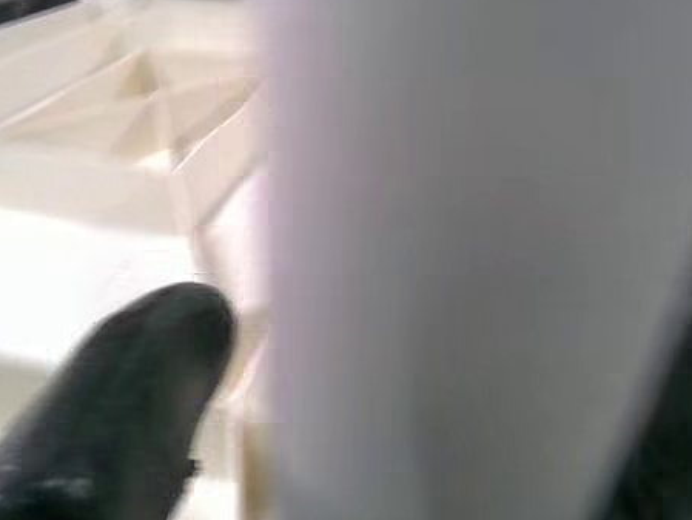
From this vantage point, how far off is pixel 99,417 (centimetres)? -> 6.1
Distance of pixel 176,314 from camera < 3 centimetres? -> No.
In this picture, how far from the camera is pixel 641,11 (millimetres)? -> 42
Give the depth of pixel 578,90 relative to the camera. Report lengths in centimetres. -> 4.4
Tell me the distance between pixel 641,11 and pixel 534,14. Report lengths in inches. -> 0.3
